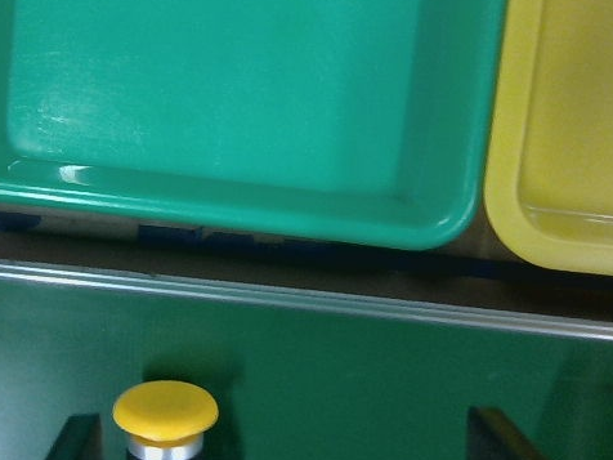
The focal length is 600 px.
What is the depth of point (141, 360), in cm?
24.2
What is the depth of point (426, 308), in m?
0.25
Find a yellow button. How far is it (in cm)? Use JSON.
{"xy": [162, 412], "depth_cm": 22.3}
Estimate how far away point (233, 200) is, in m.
0.28
